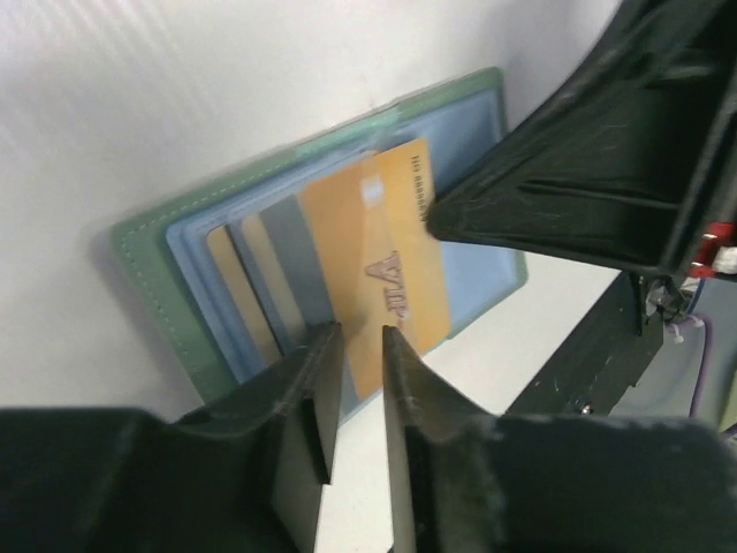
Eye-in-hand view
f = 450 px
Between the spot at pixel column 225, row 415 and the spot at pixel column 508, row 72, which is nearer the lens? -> Pretty sure it's the spot at pixel column 225, row 415.
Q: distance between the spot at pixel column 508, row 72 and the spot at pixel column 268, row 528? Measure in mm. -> Straight line: 190 millimetres.
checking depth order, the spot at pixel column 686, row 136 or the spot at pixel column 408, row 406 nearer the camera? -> Closer: the spot at pixel column 408, row 406
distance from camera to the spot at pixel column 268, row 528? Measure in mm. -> Maybe 67 millimetres.
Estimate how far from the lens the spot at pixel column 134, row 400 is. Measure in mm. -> Somewhere near 128 millimetres.
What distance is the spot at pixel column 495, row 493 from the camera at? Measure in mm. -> Its depth is about 30 millimetres.
